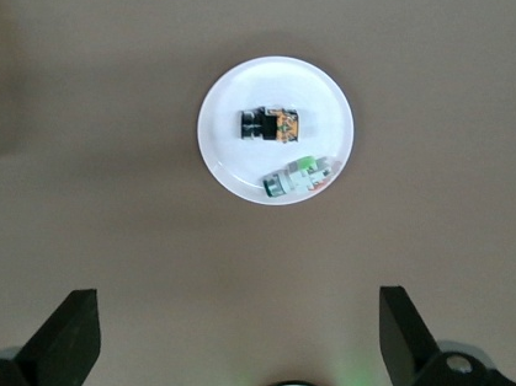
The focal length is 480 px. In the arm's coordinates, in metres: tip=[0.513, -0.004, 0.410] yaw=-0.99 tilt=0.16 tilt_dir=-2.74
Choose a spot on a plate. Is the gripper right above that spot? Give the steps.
Plate: at (271, 81)
Going straight down, the gripper lands at: (266, 81)
Gap right in the image ≈ 0.006 m
Gap up in the image ≈ 0.000 m
Image right, in the arm's axes = (cos(yaw), sin(yaw)) = (cos(-0.99), sin(-0.99)) = (0.549, -0.836)
Image up, in the arm's axes = (-sin(yaw), cos(yaw)) = (0.836, 0.549)
Move = gap right × image right + gap up × image up = 0.006 × (0.549, -0.836) + 0.000 × (0.836, 0.549) = (0.003, -0.005) m
New position = tip + move = (0.513, -0.004) + (0.003, -0.005) = (0.516, -0.009) m
Distance to move = √(0.003² + (-0.005)²) = 0.006 m
Lined up (within 0.02 m)? 0.006 < 0.02, so yes
